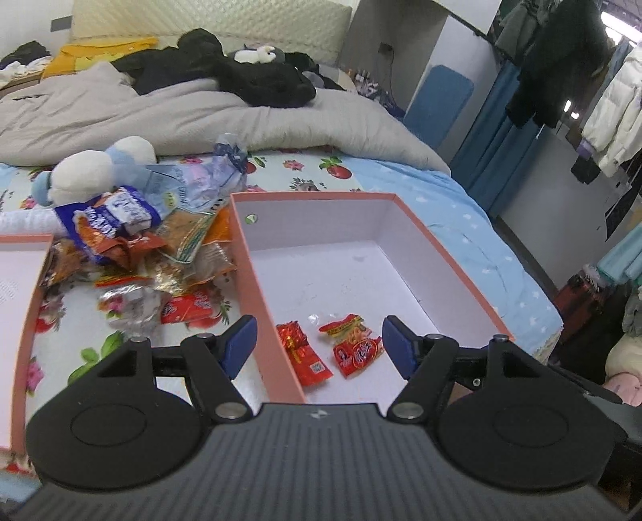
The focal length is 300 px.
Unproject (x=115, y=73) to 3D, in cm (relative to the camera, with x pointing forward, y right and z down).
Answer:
(71.3, -70.5, -61.3)

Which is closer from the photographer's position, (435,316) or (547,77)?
(435,316)

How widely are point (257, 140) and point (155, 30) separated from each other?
1.371m

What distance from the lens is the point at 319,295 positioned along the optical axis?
0.466 metres

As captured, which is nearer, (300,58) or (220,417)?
(220,417)

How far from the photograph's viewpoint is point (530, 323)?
1.850ft

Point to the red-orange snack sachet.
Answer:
(355,346)

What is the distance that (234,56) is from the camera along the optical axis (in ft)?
4.084

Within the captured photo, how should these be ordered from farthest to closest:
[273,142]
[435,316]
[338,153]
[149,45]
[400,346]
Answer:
1. [149,45]
2. [338,153]
3. [273,142]
4. [435,316]
5. [400,346]

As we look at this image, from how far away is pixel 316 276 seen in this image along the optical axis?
19.43 inches

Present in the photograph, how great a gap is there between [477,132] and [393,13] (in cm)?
114.9

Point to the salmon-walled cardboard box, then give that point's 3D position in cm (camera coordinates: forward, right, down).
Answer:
[437, 257], at (45.8, 18.8, 0.8)

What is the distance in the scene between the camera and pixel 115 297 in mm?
351

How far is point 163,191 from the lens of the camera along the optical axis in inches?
19.40

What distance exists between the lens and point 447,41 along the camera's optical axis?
4.734ft

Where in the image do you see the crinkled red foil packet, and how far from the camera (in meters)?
[301, 352], 0.373 meters

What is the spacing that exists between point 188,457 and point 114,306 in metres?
0.400

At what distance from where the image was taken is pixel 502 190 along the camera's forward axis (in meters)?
2.025

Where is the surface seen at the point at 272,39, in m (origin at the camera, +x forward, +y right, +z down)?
(1.506, -0.298, -1.315)

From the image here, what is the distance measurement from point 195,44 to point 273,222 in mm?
893
